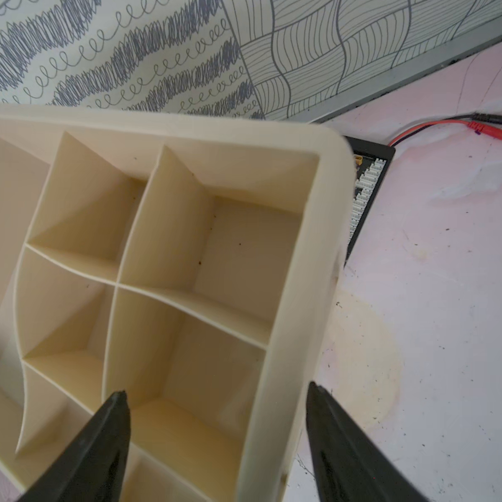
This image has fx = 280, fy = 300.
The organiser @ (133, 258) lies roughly 5.5 centimeters from the fingertips.
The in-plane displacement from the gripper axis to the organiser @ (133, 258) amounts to 2.9 centimeters to the left and 4.0 centimeters up.
